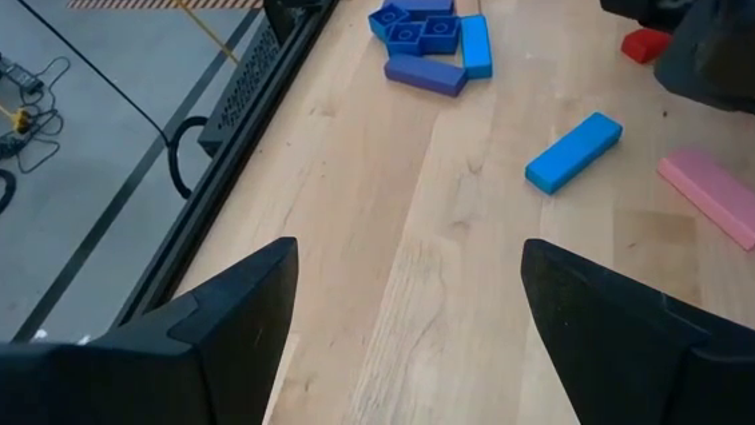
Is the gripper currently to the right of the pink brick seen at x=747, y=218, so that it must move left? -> no
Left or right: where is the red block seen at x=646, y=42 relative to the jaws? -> Confirmed: right.
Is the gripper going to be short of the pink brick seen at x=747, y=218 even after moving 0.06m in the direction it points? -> yes
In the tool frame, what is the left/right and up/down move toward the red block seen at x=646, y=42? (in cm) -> Move 22.0cm right and 4.8cm up.
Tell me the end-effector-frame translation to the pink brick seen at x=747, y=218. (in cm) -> It's 21.9cm right, 5.1cm down and 14.4cm forward.
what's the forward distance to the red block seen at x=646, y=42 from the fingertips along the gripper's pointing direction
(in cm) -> 28.7cm more.
